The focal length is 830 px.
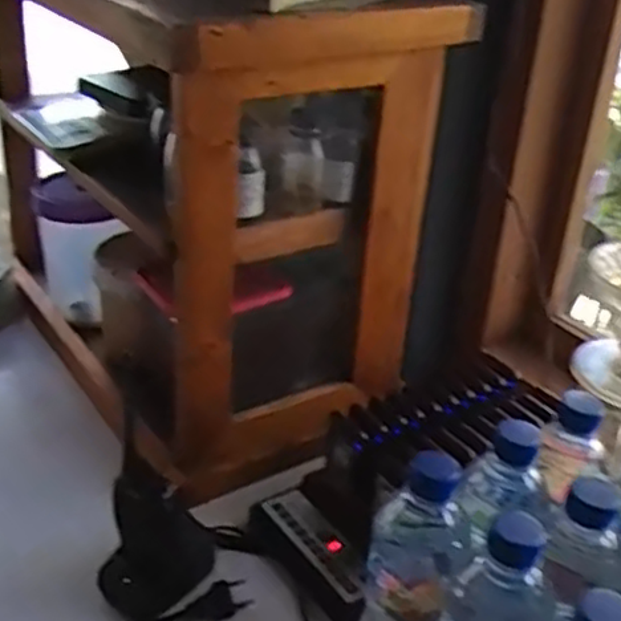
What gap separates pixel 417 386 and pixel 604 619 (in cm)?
57.1

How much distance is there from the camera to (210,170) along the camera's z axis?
26.76 inches

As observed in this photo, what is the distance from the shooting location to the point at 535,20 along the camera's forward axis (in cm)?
83.3

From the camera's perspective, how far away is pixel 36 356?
1.00 m

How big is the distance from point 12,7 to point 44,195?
31.3cm

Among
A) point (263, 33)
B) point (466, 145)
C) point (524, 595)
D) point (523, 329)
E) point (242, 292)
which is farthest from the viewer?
point (523, 329)

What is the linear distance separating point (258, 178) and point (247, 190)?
0.058 feet

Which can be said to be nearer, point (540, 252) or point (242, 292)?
point (242, 292)

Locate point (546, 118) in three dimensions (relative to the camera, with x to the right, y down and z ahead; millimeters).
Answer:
(252, -205, 882)

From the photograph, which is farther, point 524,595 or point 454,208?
point 454,208

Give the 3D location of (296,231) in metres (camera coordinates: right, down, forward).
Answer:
(-0.013, -0.074, 0.771)

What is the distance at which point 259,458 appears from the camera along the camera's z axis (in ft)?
2.67

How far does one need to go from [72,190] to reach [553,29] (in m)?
0.58

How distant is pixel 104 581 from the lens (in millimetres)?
688

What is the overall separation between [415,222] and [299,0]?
25.3 cm

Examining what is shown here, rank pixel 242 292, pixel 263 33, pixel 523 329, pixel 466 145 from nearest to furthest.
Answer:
1. pixel 263 33
2. pixel 242 292
3. pixel 466 145
4. pixel 523 329

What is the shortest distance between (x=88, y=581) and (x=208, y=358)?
0.21 metres

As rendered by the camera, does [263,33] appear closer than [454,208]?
Yes

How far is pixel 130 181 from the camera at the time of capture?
95.3cm

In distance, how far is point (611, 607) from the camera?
436 millimetres

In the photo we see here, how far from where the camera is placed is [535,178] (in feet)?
2.99

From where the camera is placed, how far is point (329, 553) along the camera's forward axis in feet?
2.36

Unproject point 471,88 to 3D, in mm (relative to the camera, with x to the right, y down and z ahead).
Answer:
(167, -230, 850)
